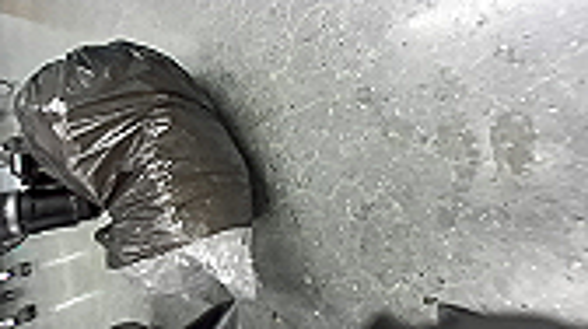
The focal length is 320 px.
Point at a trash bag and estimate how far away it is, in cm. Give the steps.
Position in the image: (127, 138)
Opposite edges: (79, 51), (185, 244)
Apparent size = √((185 - 79)² + (244 - 51)²) = 220 px
Physical size ≈ 21.1 cm
Depth = focal length × physical size / apparent size = 320 × 21.1 / 220 = 30.7 cm
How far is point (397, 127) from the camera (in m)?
0.295
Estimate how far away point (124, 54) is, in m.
0.314
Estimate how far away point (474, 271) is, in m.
0.258
